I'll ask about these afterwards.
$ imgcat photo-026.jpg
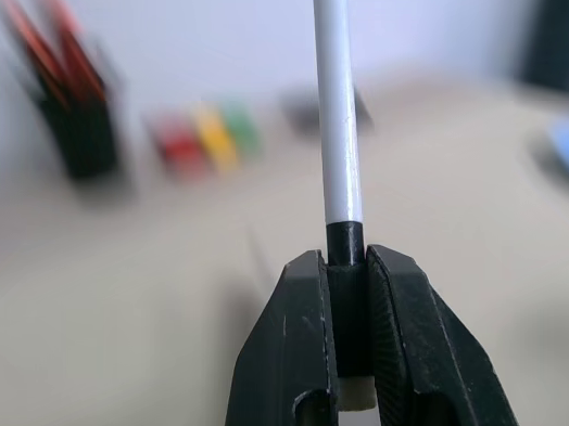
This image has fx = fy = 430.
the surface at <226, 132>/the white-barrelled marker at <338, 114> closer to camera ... the white-barrelled marker at <338, 114>
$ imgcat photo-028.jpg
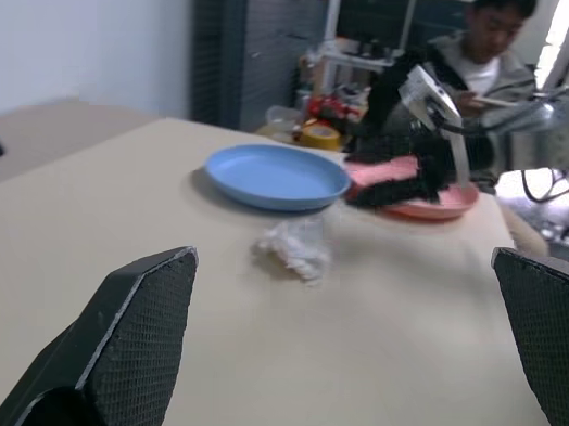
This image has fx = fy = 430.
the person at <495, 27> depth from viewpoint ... 1.074m
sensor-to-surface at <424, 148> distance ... 0.398m
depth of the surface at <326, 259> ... 0.412m
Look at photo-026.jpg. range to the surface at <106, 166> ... 0.463m
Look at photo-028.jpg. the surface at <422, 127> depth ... 0.400m
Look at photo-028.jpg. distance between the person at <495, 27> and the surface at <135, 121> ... 0.916m
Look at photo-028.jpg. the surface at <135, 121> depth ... 0.776m
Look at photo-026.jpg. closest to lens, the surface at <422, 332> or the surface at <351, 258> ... the surface at <422, 332>
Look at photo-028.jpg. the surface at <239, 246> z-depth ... 0.426m
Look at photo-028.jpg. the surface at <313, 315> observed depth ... 0.343m
